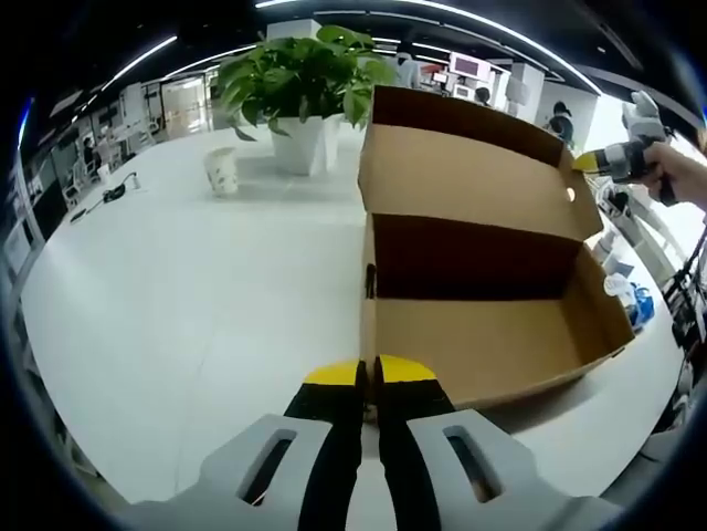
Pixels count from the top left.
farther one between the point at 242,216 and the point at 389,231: point at 242,216
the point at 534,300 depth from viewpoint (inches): 9.6
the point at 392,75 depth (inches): 14.8
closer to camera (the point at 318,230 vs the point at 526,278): point at 526,278
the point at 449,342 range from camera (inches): 8.1
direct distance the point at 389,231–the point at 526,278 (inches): 7.3
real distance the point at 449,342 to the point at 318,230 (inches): 8.7
